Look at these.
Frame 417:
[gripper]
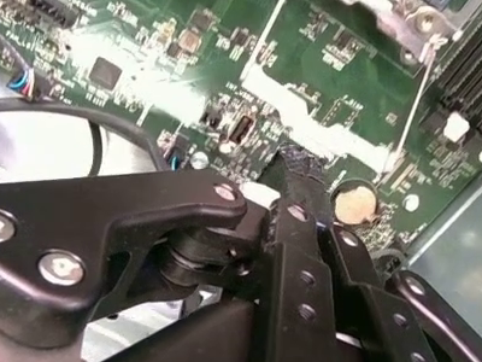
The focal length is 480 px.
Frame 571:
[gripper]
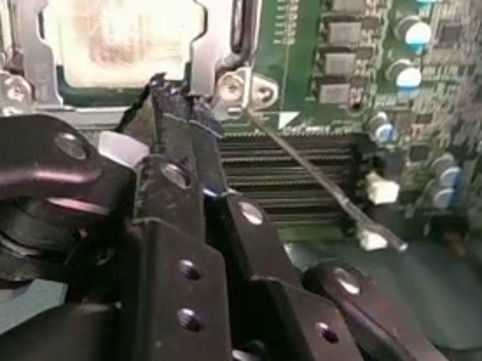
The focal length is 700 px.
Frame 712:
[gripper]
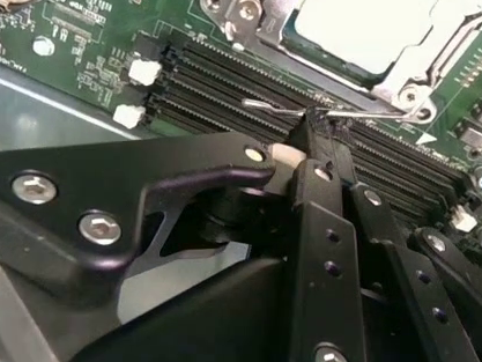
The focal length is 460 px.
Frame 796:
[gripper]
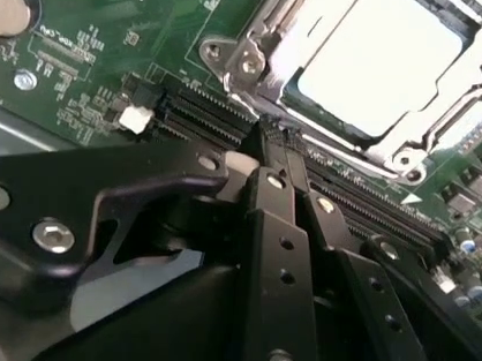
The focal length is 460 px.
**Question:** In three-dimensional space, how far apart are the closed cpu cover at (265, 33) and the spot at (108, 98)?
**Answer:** 6.3 cm

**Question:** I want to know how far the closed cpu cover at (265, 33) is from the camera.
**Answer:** 14.6 cm

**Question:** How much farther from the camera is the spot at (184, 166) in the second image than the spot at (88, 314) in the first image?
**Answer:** 6.0 cm

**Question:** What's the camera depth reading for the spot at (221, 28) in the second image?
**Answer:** 21.4 cm

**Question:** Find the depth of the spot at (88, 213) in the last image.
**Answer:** 7.7 cm

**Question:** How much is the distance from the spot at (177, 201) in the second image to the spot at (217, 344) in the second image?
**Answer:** 3.7 cm

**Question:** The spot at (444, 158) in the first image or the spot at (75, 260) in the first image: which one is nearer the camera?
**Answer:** the spot at (75, 260) in the first image

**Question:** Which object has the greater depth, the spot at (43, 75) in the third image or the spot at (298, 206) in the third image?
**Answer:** the spot at (43, 75) in the third image

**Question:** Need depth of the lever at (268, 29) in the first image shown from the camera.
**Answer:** 19.2 cm

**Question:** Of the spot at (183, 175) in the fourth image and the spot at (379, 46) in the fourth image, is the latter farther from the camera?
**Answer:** yes

